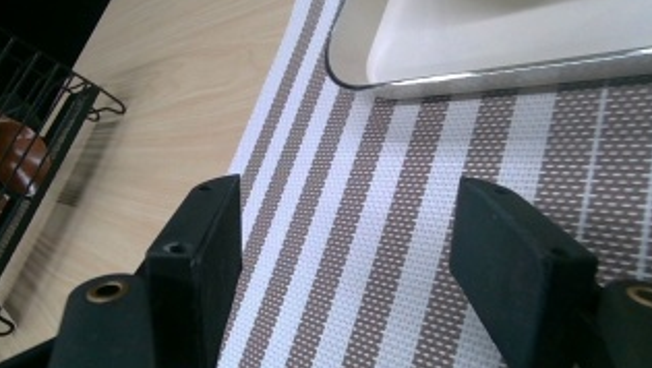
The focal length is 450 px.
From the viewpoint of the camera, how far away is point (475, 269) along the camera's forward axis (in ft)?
0.295

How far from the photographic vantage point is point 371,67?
7.27 inches

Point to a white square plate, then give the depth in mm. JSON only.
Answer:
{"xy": [537, 29], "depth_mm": 141}

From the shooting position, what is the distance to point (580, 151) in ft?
0.395

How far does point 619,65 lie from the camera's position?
0.109m

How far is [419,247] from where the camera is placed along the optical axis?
13.9 centimetres

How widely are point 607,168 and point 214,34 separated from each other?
27.5 cm

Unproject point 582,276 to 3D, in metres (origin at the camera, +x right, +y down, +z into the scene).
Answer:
(0.037, 0.013, 0.067)

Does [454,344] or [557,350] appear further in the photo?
[454,344]

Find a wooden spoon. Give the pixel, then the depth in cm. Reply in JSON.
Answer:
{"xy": [11, 149], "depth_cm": 33.1}

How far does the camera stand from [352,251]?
0.155 meters

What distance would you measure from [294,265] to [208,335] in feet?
0.314

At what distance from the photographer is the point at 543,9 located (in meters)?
0.143

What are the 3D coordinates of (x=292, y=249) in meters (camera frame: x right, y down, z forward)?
(-0.013, 0.025, 0.174)

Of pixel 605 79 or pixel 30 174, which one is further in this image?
pixel 30 174

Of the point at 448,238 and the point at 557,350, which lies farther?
the point at 448,238

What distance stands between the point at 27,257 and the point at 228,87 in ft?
0.883

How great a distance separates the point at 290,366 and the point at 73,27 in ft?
4.147

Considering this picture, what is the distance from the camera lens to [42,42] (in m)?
1.081
